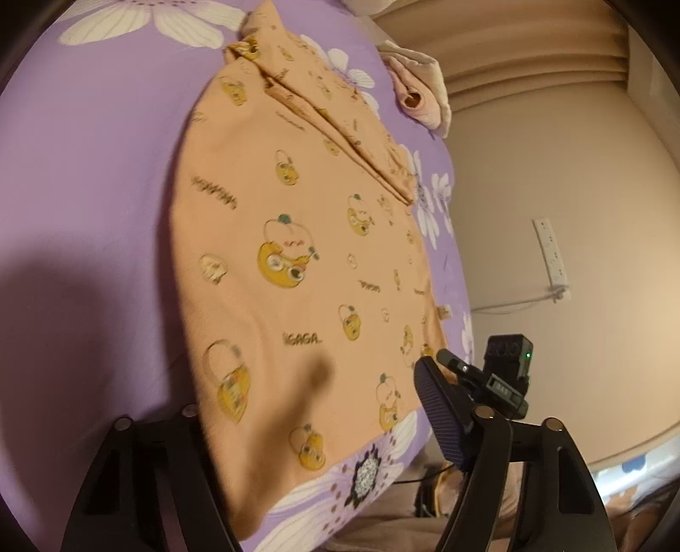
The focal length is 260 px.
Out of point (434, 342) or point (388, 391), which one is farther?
point (434, 342)

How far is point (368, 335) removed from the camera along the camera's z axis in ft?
0.651

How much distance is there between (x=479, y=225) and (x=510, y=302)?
0.411 metres

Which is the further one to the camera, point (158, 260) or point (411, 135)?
point (411, 135)

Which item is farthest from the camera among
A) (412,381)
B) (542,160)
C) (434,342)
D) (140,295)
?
(542,160)

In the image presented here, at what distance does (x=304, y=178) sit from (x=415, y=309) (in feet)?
0.700

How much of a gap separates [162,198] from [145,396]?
79mm

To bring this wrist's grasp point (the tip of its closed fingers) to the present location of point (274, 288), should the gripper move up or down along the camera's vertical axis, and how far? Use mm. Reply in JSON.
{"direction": "up", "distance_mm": 36}

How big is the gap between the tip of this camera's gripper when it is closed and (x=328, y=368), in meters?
0.023

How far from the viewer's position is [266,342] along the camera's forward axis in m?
0.118

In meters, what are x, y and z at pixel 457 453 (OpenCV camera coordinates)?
(0.039, 0.053, 0.067)

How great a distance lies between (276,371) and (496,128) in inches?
68.25

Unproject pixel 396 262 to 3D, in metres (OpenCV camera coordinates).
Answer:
(0.065, -0.033, 0.292)

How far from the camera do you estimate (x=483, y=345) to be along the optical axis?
103.0 cm

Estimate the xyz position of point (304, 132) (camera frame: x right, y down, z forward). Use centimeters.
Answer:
(-2.9, -13.1, 18.7)

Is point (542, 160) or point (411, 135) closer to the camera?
point (411, 135)

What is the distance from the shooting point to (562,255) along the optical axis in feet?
2.909

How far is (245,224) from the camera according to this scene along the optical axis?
12.2 centimetres

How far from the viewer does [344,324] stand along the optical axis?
176mm

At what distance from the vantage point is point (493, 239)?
43.03 inches

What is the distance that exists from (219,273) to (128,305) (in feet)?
0.141

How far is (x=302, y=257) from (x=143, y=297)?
95mm

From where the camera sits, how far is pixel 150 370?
72 millimetres

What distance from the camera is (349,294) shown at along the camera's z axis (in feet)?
0.623

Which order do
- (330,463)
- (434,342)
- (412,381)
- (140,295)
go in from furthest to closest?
(434,342) → (412,381) → (330,463) → (140,295)

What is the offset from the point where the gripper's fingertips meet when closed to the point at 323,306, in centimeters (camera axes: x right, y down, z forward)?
(-1.0, -2.5, 3.0)

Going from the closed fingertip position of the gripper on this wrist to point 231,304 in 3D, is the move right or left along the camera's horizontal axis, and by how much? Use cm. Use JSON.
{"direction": "left", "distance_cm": 4.6}
